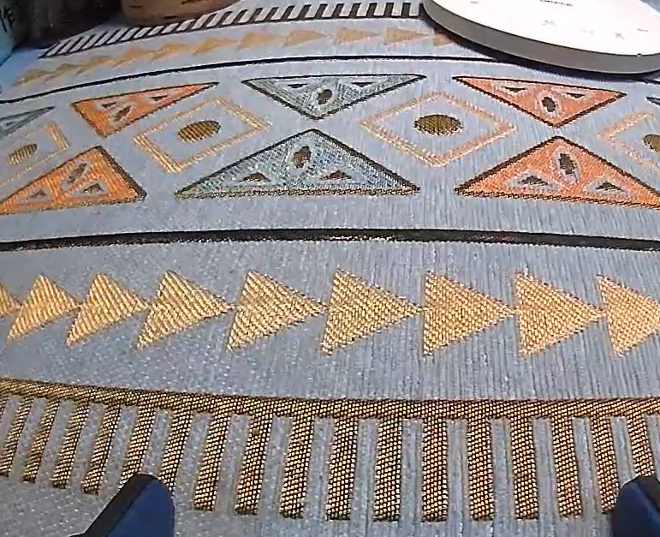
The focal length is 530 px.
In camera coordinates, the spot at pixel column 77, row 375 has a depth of 14.0 centimeters.
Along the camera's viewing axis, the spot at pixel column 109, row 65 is 28.8 centimeters out.
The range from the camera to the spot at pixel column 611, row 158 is 18.8 centimeters.
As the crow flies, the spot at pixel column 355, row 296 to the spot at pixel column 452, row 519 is 6.8 centimeters.
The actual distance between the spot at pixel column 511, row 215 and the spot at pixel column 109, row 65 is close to 25.5 centimeters.
